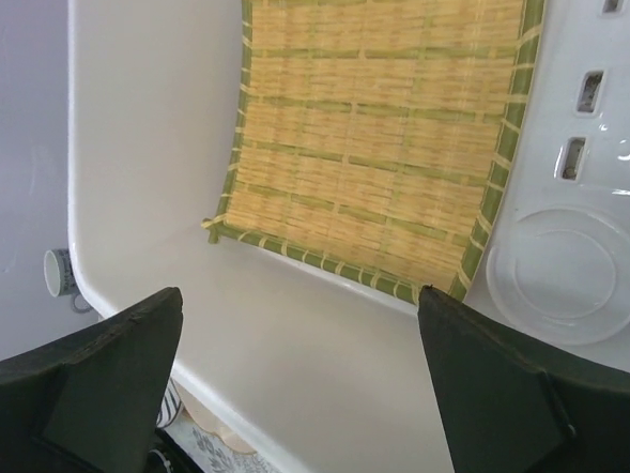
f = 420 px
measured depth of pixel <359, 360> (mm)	218
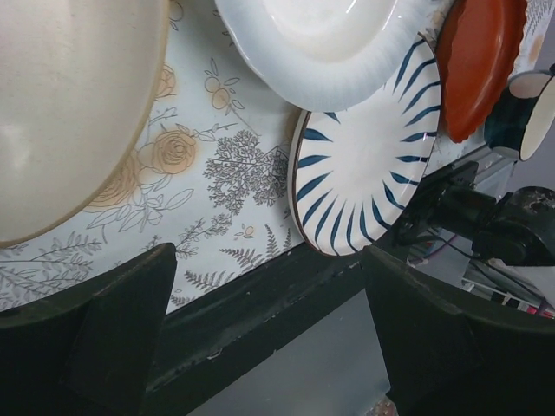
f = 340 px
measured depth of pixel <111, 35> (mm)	133
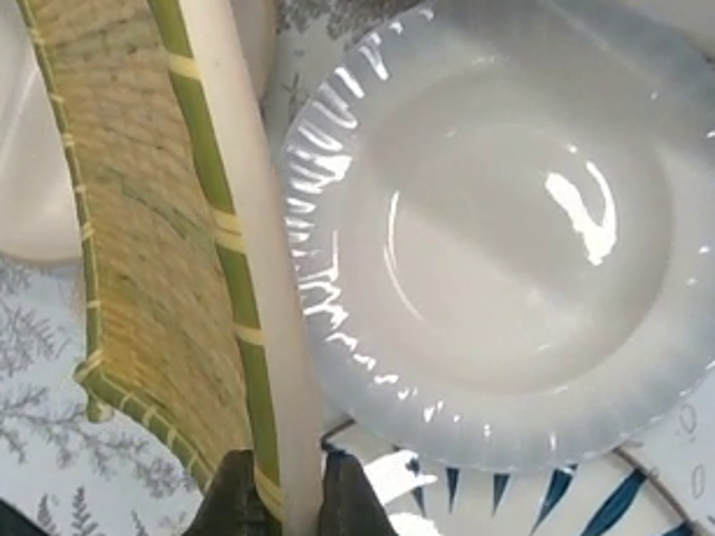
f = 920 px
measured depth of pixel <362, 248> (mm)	377
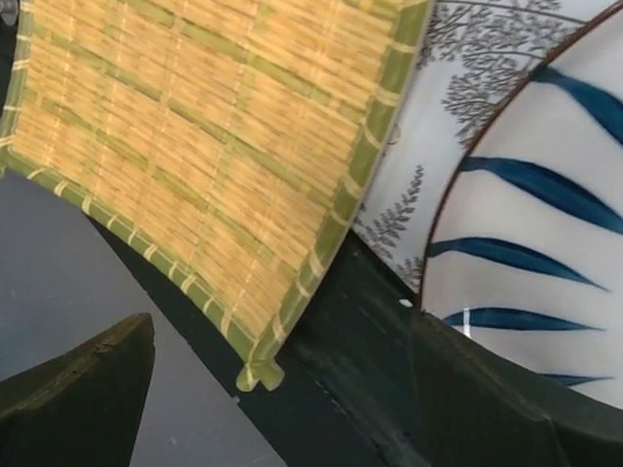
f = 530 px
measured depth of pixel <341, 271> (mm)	217
